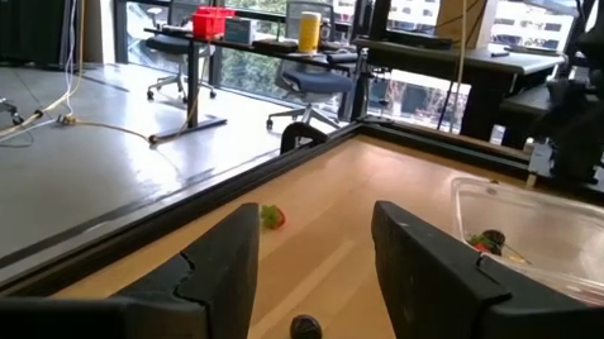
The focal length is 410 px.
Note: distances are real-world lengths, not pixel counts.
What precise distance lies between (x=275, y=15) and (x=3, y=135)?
2.26 metres

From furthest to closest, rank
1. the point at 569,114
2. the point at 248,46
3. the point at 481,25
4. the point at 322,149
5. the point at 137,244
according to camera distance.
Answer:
the point at 248,46
the point at 481,25
the point at 322,149
the point at 569,114
the point at 137,244

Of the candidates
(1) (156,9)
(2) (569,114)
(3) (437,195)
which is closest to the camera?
(2) (569,114)

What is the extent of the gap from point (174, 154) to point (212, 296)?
261.8 centimetres

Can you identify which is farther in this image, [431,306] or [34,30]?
[34,30]

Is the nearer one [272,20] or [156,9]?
[272,20]

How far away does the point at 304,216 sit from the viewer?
1.558 ft

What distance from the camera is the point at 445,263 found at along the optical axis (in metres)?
0.07

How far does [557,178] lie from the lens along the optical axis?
0.64 metres

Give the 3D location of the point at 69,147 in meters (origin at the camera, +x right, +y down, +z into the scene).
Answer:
(-1.451, -0.137, 2.456)

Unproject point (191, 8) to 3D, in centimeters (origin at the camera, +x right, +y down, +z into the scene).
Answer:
(-95.9, -140.1, 344.6)

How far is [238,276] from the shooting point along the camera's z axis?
0.08 metres

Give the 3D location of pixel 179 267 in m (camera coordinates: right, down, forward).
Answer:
(-0.021, 0.017, 0.069)

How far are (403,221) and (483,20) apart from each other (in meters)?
1.18

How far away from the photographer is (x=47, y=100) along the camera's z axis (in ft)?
10.32

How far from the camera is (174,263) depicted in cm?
7.1

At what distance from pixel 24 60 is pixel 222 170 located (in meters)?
2.65

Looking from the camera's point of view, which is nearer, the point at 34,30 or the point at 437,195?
the point at 437,195

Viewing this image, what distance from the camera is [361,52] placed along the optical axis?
1220mm

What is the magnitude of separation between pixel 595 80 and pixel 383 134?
349mm

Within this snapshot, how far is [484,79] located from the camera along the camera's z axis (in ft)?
3.15

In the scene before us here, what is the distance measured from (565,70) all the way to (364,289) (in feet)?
1.30

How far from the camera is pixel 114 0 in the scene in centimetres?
422.2
